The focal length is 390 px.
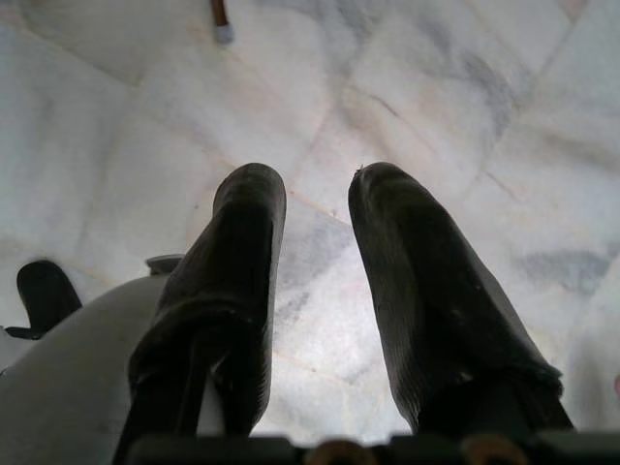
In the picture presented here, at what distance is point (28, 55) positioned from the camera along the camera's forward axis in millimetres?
574

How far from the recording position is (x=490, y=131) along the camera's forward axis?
2.212ft

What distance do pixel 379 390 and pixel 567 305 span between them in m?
0.39

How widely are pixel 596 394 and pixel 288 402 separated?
0.60m

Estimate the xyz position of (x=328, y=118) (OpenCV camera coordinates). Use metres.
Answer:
(0.037, -0.178, 0.635)

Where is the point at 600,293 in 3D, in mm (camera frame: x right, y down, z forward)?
(556, 123, 725)

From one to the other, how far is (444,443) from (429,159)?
0.65 metres

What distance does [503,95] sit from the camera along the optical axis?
0.68 metres

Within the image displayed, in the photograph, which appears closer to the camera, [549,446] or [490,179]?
[549,446]

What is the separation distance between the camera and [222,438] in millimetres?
60

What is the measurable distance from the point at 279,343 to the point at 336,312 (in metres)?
0.11

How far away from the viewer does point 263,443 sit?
2.32 inches

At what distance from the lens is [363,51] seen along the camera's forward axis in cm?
63.6

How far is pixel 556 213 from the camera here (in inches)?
27.75

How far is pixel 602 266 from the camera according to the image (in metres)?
0.72

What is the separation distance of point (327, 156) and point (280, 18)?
0.757ft

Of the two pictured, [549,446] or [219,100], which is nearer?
[549,446]

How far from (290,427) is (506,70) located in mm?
723

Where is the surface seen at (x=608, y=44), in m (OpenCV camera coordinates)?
(0.560, -0.339, 0.712)

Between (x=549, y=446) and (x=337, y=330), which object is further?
(x=337, y=330)

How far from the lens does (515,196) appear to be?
690 mm
